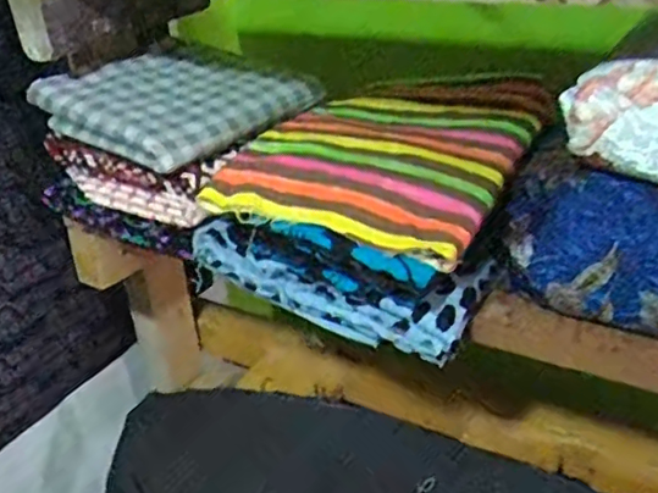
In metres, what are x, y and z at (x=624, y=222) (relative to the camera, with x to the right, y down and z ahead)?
(0.174, -0.014, 0.423)

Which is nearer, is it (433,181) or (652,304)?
(652,304)

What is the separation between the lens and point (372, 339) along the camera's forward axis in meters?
0.471

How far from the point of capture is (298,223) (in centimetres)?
46.7

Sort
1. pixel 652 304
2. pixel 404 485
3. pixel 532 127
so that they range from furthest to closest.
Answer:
1. pixel 404 485
2. pixel 532 127
3. pixel 652 304

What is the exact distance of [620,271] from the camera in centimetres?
42.4

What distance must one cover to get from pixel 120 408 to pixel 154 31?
457 mm

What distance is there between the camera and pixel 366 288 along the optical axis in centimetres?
45.9

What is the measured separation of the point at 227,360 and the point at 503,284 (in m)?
0.426

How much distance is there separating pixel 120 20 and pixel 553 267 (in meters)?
0.406

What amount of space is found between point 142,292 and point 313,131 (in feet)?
1.044

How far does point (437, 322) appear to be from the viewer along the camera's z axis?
1.474ft

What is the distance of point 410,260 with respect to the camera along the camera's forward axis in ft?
1.448

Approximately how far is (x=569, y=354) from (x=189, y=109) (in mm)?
337

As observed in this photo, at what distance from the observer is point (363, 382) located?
2.459ft

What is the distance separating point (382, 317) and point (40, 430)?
512 millimetres

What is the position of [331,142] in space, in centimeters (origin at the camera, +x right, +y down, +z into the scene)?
(0.2, -7.8, 53.4)

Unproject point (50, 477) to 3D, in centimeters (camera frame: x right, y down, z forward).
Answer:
(-31.5, 26.2, 80.3)

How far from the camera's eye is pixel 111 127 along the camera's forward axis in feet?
1.754

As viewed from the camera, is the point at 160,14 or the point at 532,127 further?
the point at 160,14

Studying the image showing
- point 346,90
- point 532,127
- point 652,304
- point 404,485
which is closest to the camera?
point 652,304

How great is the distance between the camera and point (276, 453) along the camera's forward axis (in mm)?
683

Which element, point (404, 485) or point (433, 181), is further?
point (404, 485)
